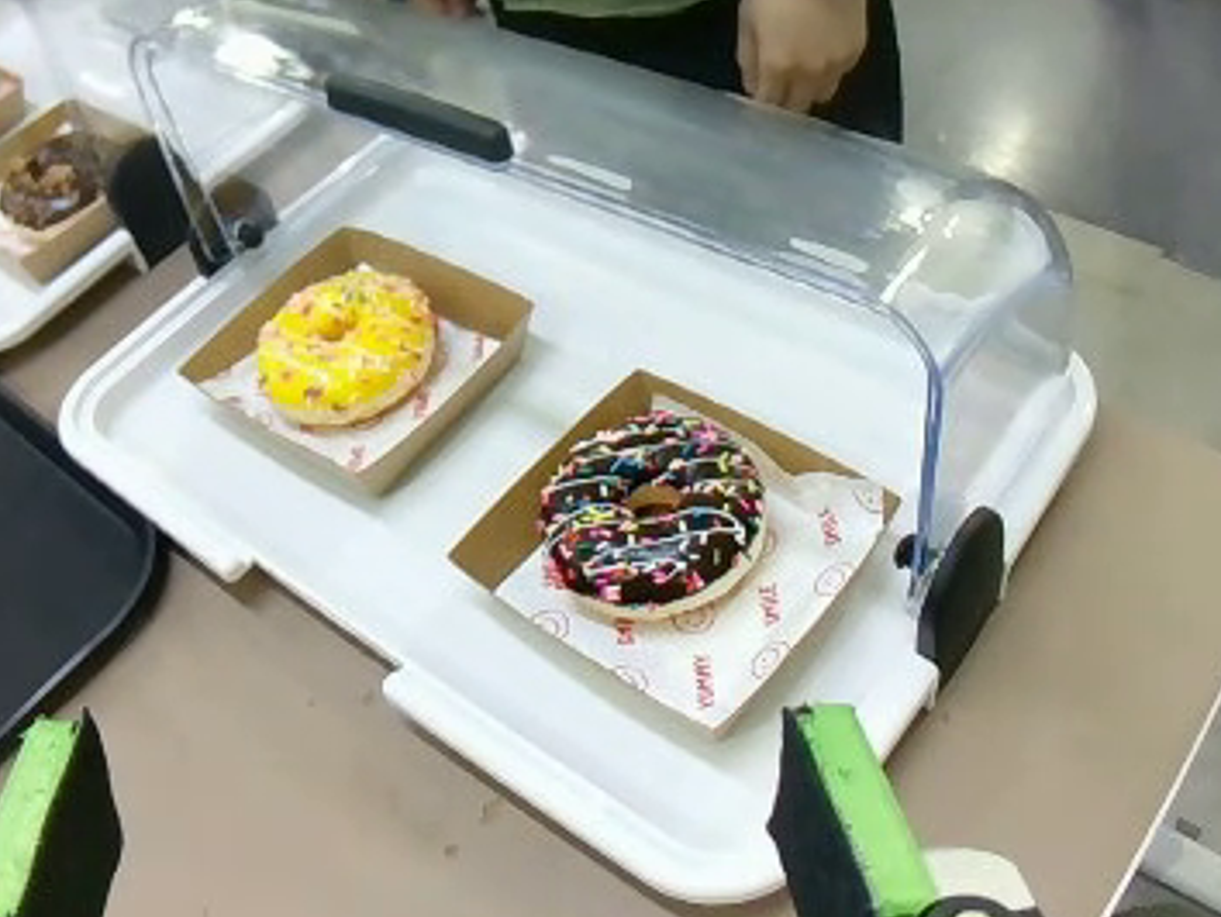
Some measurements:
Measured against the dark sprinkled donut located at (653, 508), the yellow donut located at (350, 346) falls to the left in the image.
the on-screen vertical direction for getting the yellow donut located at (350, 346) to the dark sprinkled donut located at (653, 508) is down
